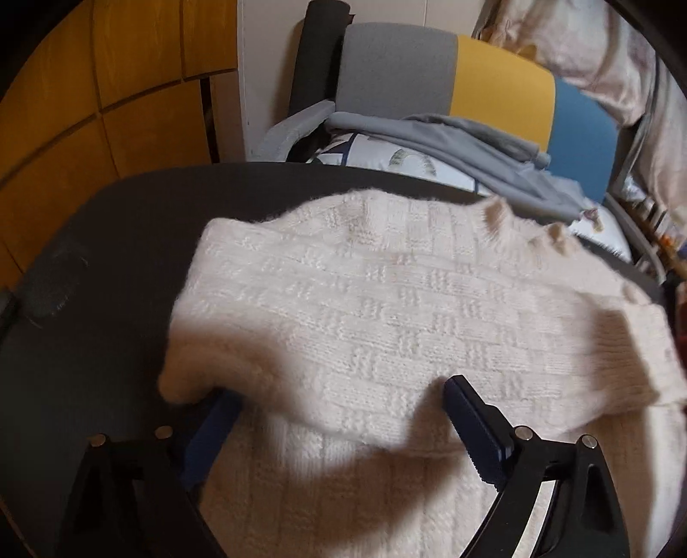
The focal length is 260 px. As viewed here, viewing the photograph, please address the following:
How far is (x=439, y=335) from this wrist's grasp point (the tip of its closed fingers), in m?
0.055

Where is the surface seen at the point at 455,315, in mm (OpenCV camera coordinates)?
(65, 8, 143)

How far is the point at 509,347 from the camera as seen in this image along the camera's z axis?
0.445 ft

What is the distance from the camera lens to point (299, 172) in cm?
30.6

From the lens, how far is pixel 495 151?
57.7 centimetres

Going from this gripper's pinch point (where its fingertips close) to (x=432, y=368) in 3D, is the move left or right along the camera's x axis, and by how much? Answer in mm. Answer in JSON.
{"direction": "right", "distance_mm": 45}

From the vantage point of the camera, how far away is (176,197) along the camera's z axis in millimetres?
278

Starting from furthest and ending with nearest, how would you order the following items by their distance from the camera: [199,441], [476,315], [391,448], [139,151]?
[139,151]
[476,315]
[391,448]
[199,441]

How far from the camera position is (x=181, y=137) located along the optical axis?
654 mm

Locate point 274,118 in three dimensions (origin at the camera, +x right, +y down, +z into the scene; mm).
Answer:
(-320, -859, 1007)

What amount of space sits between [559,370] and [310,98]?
40.81 inches

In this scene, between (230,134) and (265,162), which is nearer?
(265,162)

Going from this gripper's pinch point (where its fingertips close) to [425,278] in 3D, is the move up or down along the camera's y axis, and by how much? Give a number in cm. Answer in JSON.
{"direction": "up", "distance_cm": 4.8}

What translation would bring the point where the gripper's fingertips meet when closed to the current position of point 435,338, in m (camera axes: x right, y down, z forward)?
(0.049, -0.015, 0.001)

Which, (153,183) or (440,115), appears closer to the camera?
(153,183)

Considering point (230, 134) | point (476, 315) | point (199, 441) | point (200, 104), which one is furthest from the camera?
point (230, 134)

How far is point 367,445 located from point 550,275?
210mm

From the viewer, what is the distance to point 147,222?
0.246 metres

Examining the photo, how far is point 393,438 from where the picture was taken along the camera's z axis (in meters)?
0.104

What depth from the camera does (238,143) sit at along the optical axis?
103.2 centimetres

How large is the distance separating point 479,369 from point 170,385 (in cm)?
15.5

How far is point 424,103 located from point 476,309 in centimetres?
83.0

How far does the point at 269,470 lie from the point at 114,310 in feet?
0.627

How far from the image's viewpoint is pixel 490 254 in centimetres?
18.4

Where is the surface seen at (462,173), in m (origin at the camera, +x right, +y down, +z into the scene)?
(0.301, -0.318, 0.558)

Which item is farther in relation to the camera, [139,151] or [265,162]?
[139,151]

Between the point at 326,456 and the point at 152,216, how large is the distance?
1.052 ft
